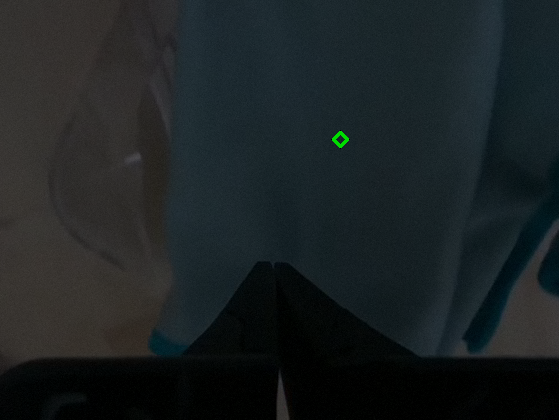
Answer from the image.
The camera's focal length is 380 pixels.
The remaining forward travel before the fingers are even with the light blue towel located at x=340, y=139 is 3cm.
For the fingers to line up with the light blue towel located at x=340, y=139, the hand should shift 2cm to the right.
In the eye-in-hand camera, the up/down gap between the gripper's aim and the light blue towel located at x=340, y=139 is 3cm up.
